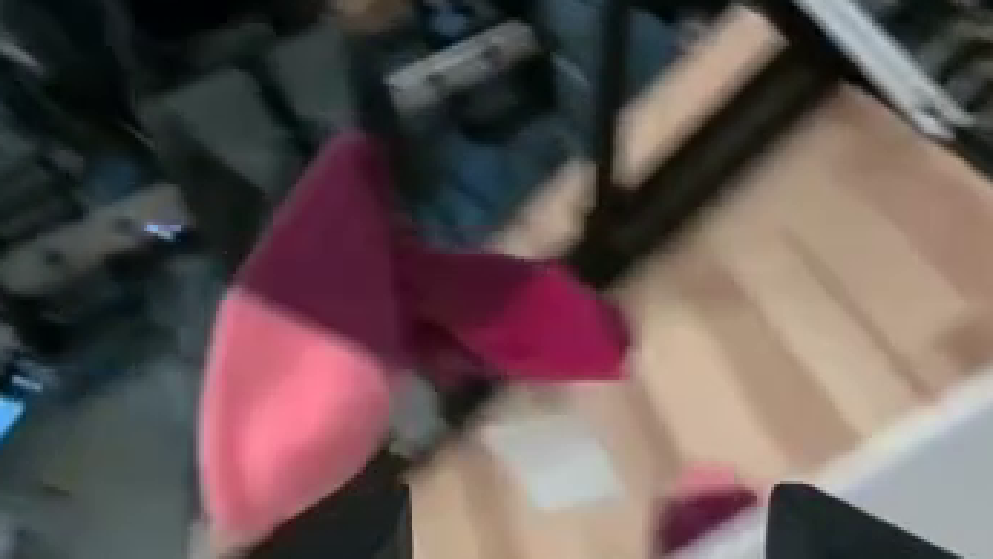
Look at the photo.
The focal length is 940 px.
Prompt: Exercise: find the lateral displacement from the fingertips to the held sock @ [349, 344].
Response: Estimate: 3.9cm left.

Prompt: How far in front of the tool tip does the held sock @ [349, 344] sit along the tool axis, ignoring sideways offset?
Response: About 5.9cm.

